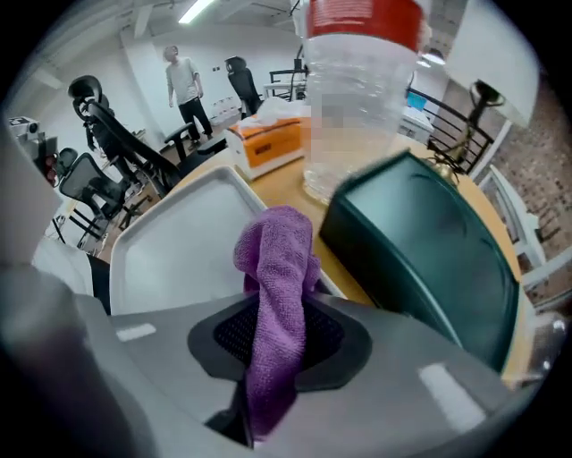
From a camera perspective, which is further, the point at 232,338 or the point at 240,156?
the point at 240,156

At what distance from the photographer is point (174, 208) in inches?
7.01

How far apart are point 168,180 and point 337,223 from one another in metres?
0.70

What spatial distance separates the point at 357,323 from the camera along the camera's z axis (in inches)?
2.09

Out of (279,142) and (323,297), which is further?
(279,142)

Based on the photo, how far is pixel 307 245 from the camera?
3.94 inches

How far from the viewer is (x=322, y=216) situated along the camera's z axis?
171mm

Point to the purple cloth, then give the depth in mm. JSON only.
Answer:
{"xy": [278, 268], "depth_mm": 90}

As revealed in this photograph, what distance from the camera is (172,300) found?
0.12m

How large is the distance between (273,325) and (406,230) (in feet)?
0.37

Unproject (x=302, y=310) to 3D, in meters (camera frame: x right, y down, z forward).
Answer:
(0.013, 0.059, 0.082)

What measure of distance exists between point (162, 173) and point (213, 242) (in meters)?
0.59

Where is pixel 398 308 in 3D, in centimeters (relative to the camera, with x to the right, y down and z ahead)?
(9.4, 6.9, 8.0)

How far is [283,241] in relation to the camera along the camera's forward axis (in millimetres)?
97

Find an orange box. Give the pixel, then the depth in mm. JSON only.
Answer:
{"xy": [268, 143], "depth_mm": 168}

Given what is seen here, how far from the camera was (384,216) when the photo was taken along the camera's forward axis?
84 millimetres

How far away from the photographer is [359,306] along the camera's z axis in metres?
0.07

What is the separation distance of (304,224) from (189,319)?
0.319 feet

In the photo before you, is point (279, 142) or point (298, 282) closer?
point (298, 282)

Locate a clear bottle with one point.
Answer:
[357,97]
